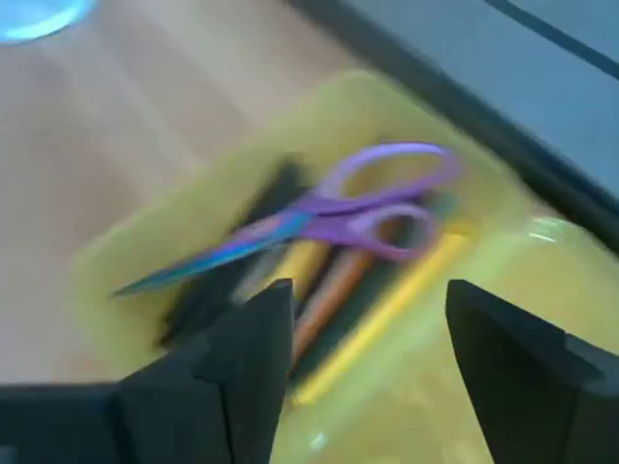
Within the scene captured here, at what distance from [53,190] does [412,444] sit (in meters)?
0.27

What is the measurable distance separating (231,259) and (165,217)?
5.9 cm

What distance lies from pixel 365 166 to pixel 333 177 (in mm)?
22

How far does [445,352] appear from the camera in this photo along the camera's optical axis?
0.21 meters

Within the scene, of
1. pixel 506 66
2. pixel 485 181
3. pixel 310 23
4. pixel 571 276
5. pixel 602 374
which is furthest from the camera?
pixel 310 23

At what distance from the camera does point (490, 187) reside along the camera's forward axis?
253 mm

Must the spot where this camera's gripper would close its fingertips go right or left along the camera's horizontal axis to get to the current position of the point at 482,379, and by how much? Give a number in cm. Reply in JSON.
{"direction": "right", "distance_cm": 1.9}

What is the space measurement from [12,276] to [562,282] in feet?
1.06

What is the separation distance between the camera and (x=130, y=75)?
1.089 ft

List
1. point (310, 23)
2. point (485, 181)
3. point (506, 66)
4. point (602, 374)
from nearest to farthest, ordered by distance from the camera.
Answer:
point (602, 374)
point (485, 181)
point (506, 66)
point (310, 23)

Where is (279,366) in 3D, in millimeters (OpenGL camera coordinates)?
(-6, -27, -85)

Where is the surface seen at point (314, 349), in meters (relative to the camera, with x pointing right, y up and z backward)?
(0.003, -0.060, -0.215)

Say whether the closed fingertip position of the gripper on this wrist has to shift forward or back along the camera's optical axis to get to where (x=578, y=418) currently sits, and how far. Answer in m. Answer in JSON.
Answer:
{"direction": "back", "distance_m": 0.052}

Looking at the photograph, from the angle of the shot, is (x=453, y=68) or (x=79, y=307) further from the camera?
(x=453, y=68)

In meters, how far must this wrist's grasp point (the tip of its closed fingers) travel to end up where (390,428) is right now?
0.12

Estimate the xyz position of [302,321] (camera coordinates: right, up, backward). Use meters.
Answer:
(-0.003, -0.048, -0.223)

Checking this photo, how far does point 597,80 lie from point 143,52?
0.35 m

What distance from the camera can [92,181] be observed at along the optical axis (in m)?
0.29

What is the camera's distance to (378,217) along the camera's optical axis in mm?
247

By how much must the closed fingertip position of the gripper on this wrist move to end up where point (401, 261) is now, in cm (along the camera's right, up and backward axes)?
(3.5, 0.2, -12.7)

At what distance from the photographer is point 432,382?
20.7 centimetres

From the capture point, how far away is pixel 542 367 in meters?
0.07

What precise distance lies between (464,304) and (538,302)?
0.15 m

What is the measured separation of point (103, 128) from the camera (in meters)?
0.31

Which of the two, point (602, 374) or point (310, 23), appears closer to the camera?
point (602, 374)

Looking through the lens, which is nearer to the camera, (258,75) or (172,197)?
(172,197)

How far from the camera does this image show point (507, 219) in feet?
0.79
